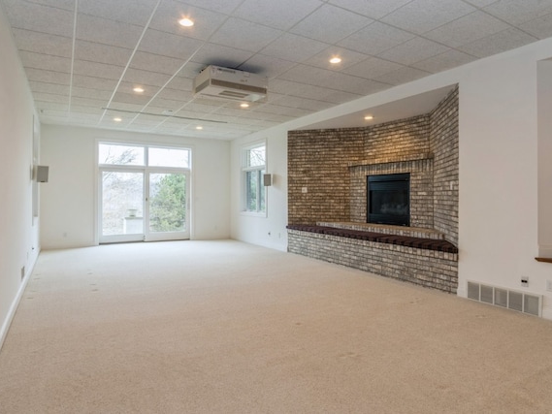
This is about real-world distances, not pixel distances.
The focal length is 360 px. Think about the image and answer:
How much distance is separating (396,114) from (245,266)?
3540mm

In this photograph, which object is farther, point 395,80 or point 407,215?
point 407,215

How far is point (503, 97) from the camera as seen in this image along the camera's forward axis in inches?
155

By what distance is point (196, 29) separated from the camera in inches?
133

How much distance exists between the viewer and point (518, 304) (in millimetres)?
3766

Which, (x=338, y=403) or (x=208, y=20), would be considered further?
(x=208, y=20)

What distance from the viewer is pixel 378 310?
3.69 m

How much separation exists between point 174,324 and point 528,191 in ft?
12.1

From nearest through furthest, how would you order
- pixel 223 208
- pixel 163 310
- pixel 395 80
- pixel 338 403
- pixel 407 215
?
pixel 338 403 < pixel 163 310 < pixel 395 80 < pixel 407 215 < pixel 223 208

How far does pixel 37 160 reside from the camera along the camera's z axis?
658cm

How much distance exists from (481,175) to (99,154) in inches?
306

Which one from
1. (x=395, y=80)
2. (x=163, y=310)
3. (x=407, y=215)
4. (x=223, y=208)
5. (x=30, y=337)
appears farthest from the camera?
(x=223, y=208)

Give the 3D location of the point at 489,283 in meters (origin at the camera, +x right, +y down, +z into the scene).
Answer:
(2.33, 0.84, 4.03)

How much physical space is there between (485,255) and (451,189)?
3.28 feet

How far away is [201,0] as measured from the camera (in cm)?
288

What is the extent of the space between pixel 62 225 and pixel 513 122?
8421 mm

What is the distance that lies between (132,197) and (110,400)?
294 inches

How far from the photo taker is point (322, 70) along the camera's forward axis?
14.7 ft

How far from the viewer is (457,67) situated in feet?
14.3

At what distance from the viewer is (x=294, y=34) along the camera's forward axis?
11.5 ft

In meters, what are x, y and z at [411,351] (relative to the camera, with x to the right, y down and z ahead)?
(1.01, 1.07, 2.72)

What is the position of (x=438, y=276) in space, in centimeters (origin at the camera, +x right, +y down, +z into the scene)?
(203, 87, 458)

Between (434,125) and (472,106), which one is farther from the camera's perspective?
(434,125)
